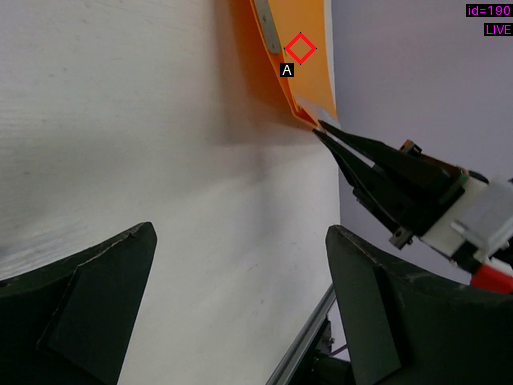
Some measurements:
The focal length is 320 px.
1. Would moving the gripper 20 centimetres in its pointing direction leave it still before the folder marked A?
Yes.
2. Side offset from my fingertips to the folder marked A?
Right by 6.9 centimetres.
